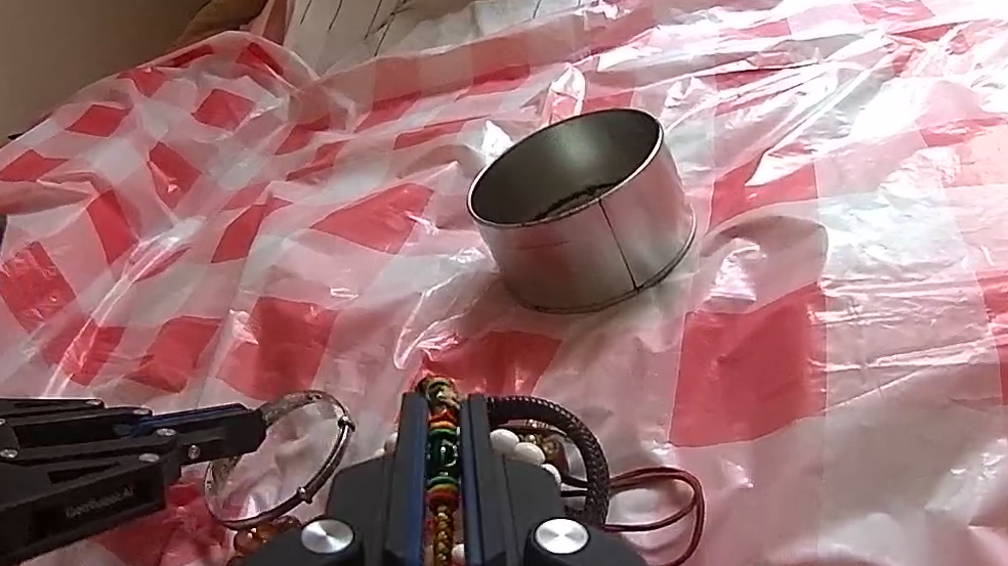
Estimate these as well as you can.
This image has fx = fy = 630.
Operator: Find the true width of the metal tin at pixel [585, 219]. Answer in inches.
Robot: approximately 3.5 in
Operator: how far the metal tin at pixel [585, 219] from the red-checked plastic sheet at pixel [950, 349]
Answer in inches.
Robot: approximately 6.0 in
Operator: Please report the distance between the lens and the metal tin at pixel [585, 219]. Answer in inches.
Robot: approximately 10.0 in
